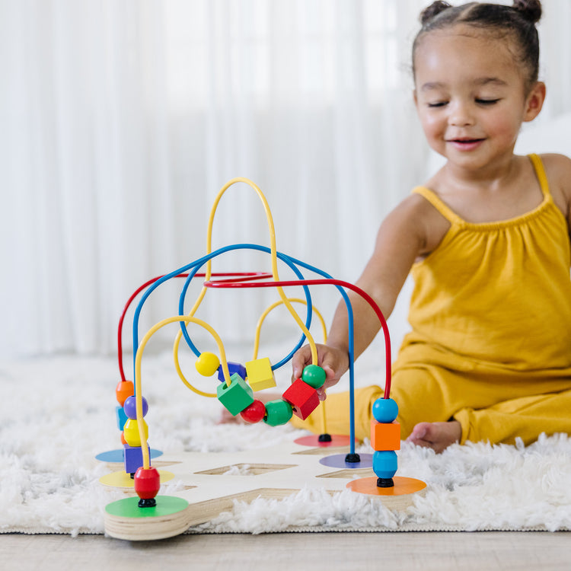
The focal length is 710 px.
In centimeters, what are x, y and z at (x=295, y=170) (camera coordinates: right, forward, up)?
(3, 205, 33)

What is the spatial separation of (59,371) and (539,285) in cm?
107

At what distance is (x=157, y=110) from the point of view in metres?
2.05

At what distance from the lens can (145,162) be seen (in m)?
2.07

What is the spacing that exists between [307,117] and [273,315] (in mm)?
576

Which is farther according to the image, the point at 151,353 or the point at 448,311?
the point at 151,353

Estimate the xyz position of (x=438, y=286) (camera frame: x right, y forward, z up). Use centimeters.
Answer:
(23, 108, 0)

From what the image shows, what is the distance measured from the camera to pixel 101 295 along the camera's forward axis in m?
2.09

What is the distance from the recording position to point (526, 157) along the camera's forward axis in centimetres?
111

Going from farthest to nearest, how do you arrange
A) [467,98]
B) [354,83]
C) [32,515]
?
[354,83] → [467,98] → [32,515]

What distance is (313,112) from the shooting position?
2.03 m

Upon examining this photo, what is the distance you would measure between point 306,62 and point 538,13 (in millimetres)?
1061

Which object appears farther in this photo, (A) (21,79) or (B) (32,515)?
(A) (21,79)

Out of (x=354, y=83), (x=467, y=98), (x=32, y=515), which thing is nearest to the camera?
(x=32, y=515)

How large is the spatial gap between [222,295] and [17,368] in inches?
23.3

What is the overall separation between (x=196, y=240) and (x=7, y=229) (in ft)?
1.89

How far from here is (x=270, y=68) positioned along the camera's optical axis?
2023mm

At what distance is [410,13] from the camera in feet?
6.41

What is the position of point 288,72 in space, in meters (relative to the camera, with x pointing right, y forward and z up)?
(0.01, 2.03, 0.61)

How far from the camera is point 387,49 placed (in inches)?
78.4

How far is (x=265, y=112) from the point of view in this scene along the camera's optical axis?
208 cm

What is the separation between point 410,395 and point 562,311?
10.7 inches
